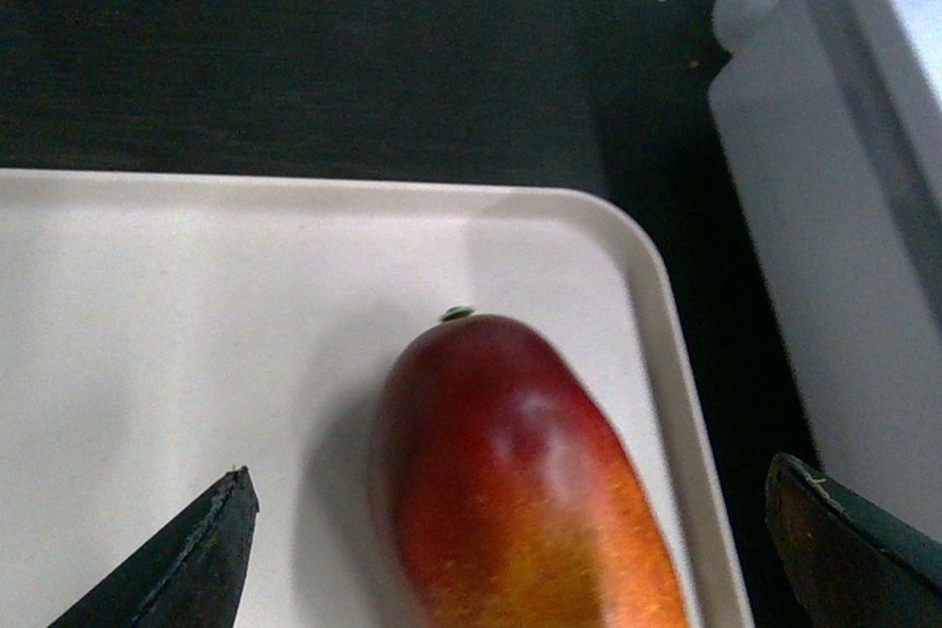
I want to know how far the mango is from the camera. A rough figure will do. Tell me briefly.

0.13 m.

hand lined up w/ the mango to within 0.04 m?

Yes

